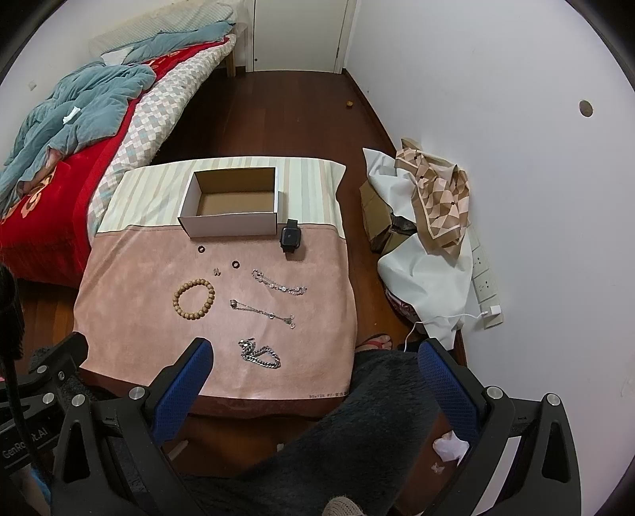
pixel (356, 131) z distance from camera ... 138 cm.
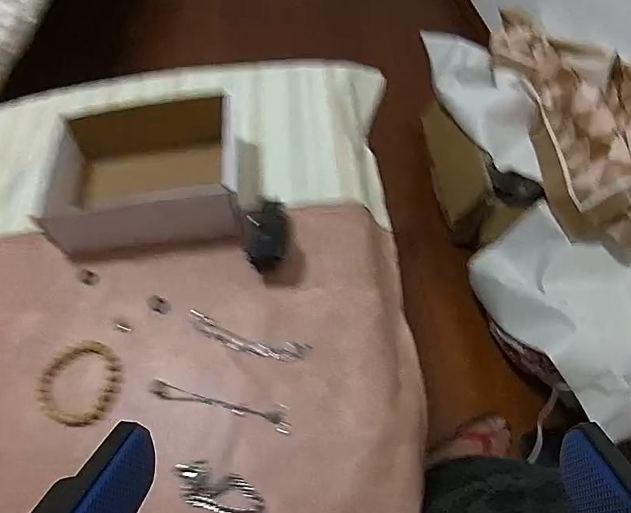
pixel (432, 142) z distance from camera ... 95 cm.
